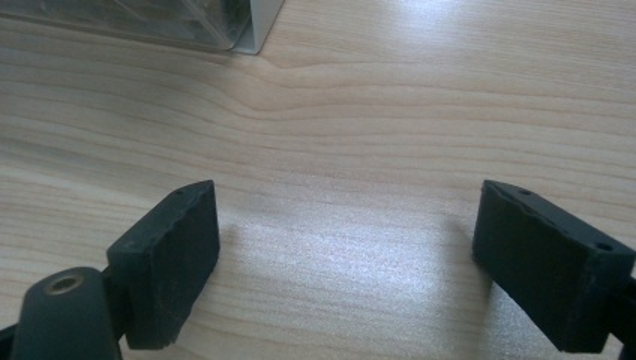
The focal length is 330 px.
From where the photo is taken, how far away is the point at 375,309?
95 millimetres

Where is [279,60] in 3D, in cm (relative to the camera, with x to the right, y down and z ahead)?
(-1.7, -5.2, 14.4)

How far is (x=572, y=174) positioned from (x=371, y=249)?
7.9cm

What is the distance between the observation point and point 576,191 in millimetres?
112

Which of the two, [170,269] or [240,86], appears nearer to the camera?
[170,269]

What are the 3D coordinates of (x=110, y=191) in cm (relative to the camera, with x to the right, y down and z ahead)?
(-7.3, 0.4, 11.4)

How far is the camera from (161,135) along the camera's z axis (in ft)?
0.411

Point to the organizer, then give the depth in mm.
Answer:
[225, 23], 125 mm

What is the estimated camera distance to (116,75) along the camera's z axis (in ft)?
0.460

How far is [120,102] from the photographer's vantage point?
13.3 cm

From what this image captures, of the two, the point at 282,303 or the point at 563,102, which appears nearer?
the point at 282,303

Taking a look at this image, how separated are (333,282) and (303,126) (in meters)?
0.060

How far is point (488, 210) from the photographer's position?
0.272ft

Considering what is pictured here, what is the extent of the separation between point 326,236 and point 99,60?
0.424ft

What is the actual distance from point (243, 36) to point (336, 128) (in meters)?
0.058

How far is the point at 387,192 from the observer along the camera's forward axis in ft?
0.371

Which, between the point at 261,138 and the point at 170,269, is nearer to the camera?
the point at 170,269

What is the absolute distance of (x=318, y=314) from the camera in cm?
9.5
